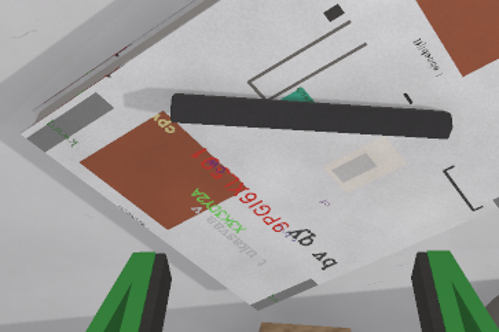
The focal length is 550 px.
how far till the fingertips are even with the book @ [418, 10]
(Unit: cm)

6.3 centimeters or so.

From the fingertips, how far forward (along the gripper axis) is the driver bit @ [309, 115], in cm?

The driver bit @ [309, 115] is 5.4 centimeters ahead.

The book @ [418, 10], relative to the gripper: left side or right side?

That's right.

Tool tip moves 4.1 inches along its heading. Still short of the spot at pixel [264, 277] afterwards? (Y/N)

N.

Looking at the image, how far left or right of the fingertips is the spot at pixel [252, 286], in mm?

Around 15 millimeters to the left.

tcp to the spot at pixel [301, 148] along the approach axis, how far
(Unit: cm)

Looks like 6.1 centimeters.

